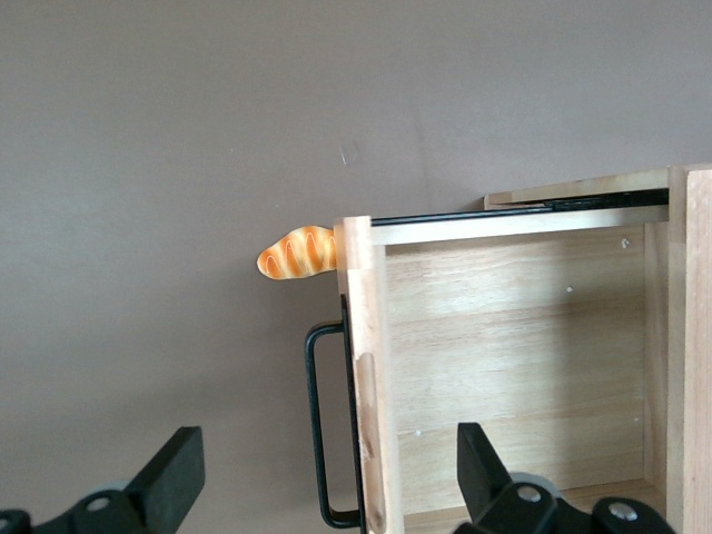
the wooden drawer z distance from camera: 40.4 cm
